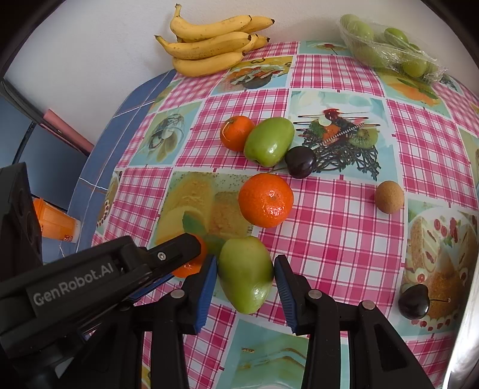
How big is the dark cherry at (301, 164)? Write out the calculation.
True span: about 2.7 cm
Opposite edges: (295, 146), (306, 177)
Span in the image = sqrt((306 - 295)^2 + (177 - 146)^2) = 33 px
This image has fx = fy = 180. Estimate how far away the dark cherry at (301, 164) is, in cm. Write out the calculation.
Distance = focal length * true span / span in the image = 180 * 2.7 / 33 = 14.7 cm
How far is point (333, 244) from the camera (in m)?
0.13
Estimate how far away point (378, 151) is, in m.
0.13
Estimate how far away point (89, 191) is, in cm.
31.5
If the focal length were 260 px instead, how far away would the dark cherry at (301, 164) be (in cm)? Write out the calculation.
Distance = focal length * true span / span in the image = 260 * 2.7 / 33 = 21.3 cm
